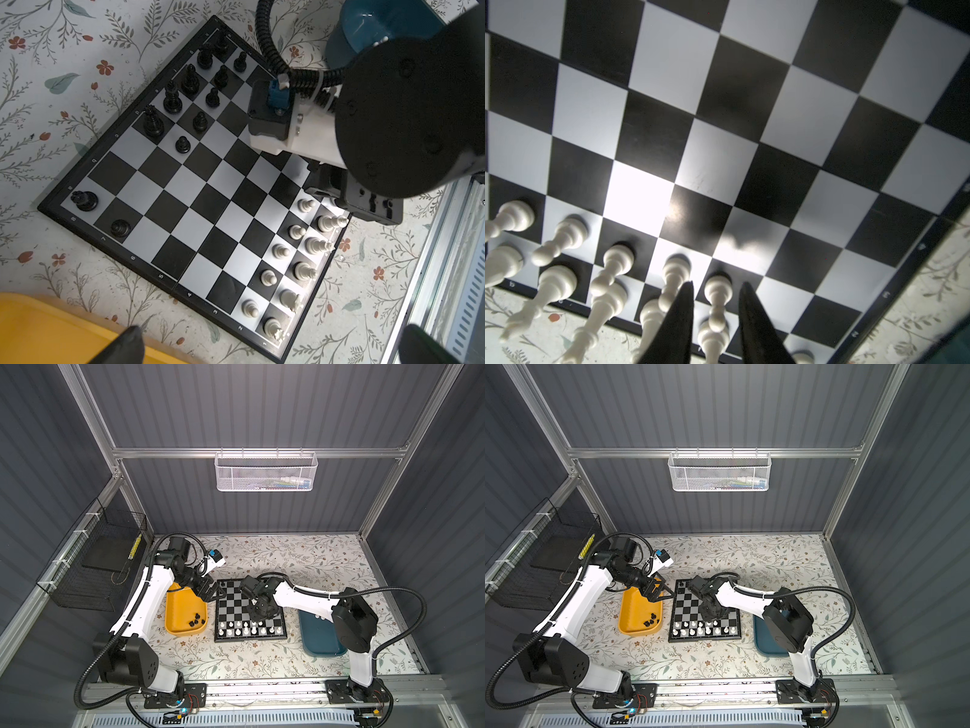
Seen from the wrist camera, the black men @ column 188, row 81 is offset from the fingertips by 0.09 m to the left.
The range from the camera to the black men @ column 188, row 81 is 0.30 m.
The up/down offset of the black men @ column 188, row 81 from the tool axis, in the end effector's frame, is 0.06 m up.
